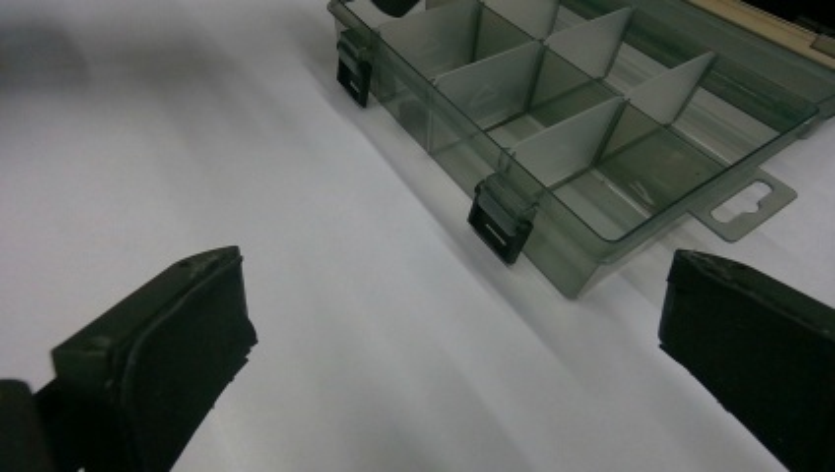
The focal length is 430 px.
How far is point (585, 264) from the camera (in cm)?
14.5
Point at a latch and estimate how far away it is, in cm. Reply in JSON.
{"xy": [503, 211], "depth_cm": 15.7}
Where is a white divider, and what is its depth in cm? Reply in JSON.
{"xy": [558, 152], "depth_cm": 17.9}
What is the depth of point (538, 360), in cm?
15.2
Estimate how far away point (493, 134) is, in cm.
22.1
